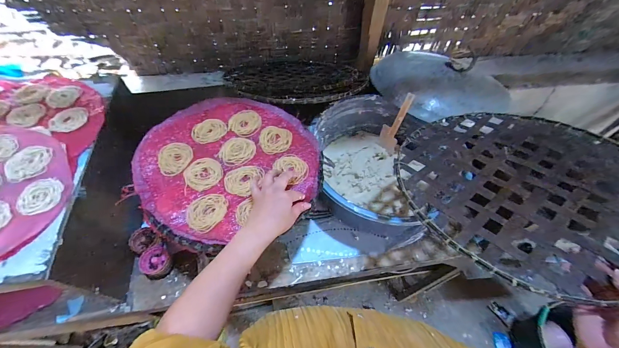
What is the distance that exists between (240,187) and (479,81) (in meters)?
0.688

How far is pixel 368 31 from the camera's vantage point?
0.802 meters

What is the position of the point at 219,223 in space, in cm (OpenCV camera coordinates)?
(-16.1, 8.8, 46.7)

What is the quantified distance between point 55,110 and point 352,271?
80.3 cm

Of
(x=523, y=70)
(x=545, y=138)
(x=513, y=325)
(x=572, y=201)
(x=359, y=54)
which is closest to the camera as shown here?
(x=572, y=201)

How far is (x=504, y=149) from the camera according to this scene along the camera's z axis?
48.7cm

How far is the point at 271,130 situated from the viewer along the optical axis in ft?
1.939

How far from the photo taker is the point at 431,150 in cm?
50.5

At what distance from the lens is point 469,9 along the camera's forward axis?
898 mm

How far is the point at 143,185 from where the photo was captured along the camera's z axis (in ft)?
1.638

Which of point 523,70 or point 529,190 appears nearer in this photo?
point 529,190

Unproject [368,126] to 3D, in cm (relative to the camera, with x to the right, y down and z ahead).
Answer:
(19.2, -15.4, 85.1)

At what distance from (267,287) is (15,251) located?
46.1 centimetres

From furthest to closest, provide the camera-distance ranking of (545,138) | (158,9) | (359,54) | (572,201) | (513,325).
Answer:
(513,325)
(359,54)
(158,9)
(545,138)
(572,201)

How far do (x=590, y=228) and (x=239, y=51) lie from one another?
0.942 m

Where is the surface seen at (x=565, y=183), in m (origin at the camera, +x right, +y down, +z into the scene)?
(0.395, 0.014, 0.402)

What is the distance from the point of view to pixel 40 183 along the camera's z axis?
500 mm

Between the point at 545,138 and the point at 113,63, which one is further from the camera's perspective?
the point at 113,63

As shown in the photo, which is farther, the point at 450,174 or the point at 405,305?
the point at 405,305

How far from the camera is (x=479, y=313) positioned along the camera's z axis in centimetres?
127.2

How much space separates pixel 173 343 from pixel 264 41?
2.754 ft

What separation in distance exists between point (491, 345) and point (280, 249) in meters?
1.192

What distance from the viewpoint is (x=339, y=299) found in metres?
1.310
